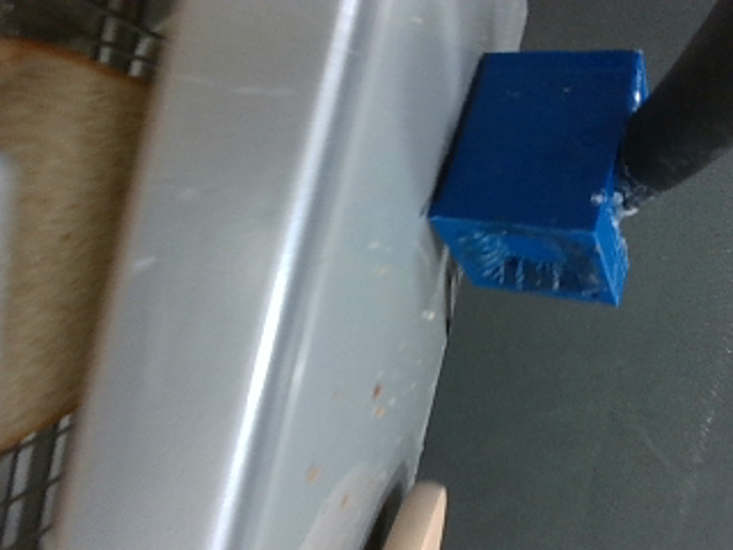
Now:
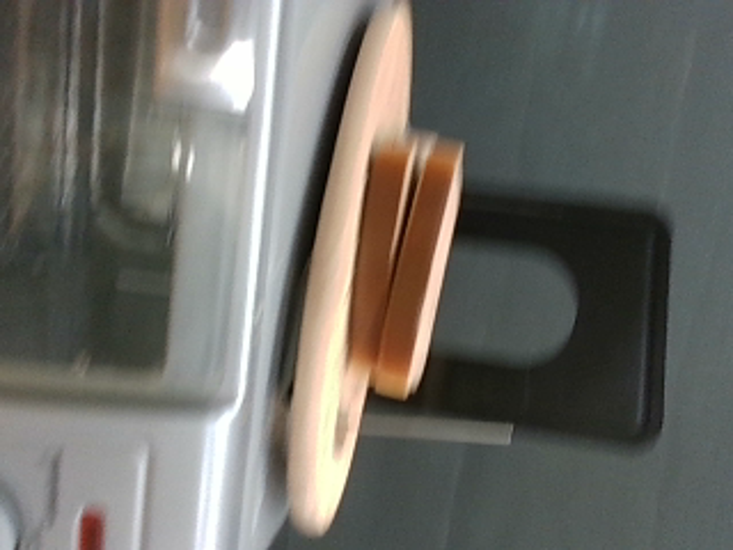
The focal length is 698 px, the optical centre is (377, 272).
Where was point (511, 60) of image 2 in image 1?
[590, 371]
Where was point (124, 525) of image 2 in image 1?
out of view
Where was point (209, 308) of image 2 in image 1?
out of view
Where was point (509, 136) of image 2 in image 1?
[579, 463]
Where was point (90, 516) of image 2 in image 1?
out of view
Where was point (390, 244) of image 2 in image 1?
out of view
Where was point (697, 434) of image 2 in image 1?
out of view
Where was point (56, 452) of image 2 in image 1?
out of view
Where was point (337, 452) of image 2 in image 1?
out of view
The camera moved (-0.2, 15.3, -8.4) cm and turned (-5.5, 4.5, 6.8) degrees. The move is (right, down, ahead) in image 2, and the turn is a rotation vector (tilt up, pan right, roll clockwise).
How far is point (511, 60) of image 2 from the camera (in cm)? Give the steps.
Match in image 1: (590, 371)
Lens distortion: small
With the camera's turn undone = (590, 371) rotated by (5.5, -4.5, -6.8) degrees = (536, 280)
Disparity in y = 280 - 60 = 220 px
Pixels from centre = 280 - 272 = 8 px
Depth = (focal length * move down - pixels from centre * move ahead) / disparity = (698 * 15.3 - 8 * (-8.4)) / 220 = (10679.4 - (-67.2)) / 220 = 10746.6 / 220 = 48.8 cm
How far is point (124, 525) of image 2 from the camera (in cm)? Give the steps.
Match in image 1: out of view, so can't triangulate
Depth ~ 20.8 cm
